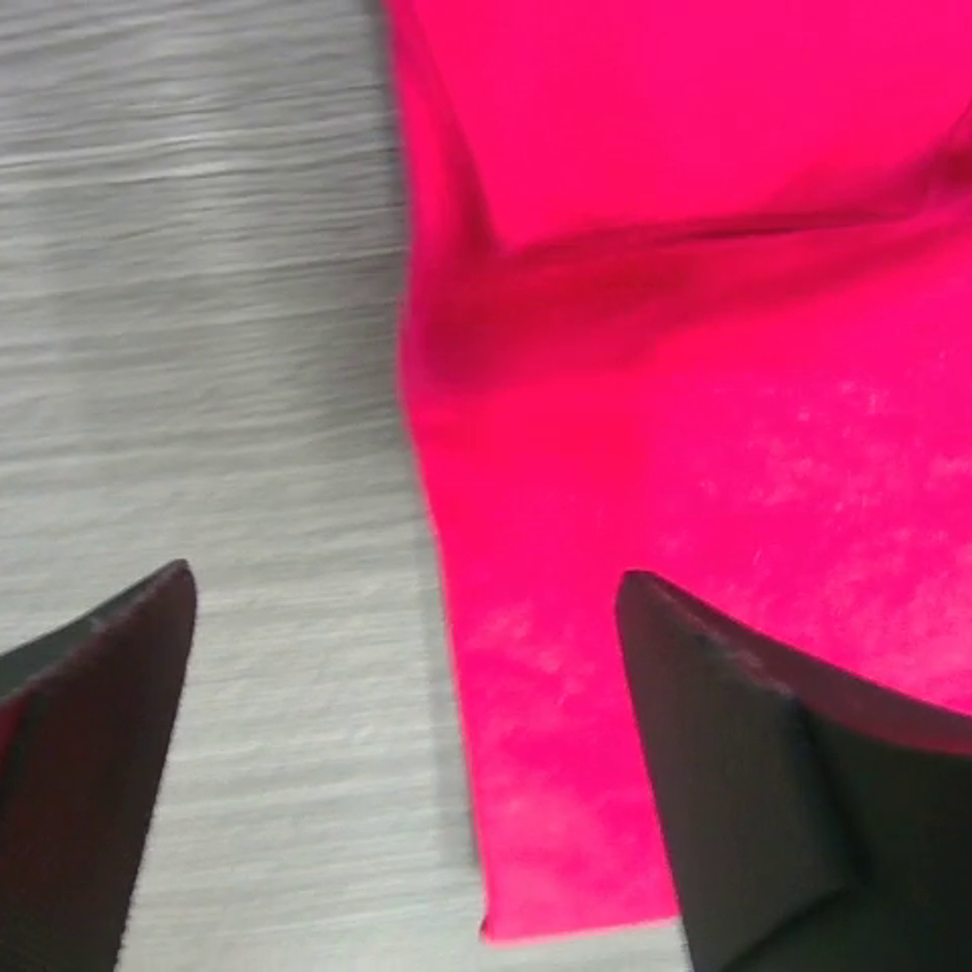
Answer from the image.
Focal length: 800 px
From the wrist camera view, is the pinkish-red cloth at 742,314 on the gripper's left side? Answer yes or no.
no

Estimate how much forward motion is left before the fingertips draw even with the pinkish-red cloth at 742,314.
7.4 centimeters

